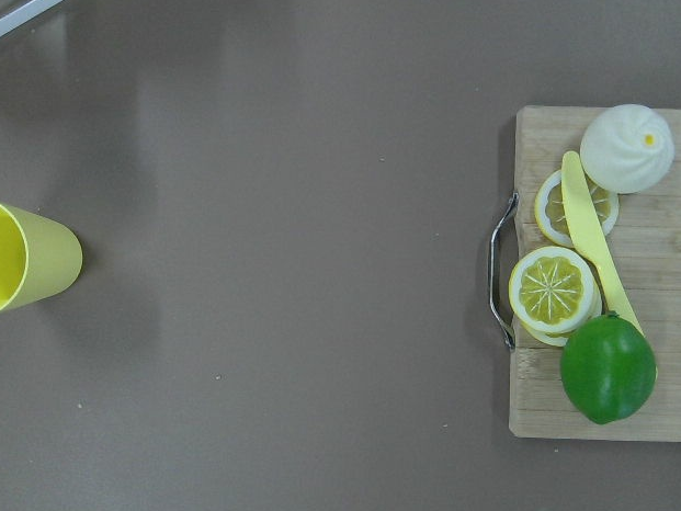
The distance from the yellow cup located at (30, 259) to the surface at (331, 412) is 9.0in.
Seen from the camera, the yellow knife located at (586, 222) lies at a depth of 13.8in.
The yellow cup located at (30, 259) sits 12.3in from the camera.
Looking through the camera, the white bun located at (627, 147) is about 12.8in away.
The white bun located at (627, 147) lies at a distance from the surface at (548, 338) of about 5.3in.
The distance from the surface at (287, 295) to the yellow knife located at (586, 222) is 8.6in.
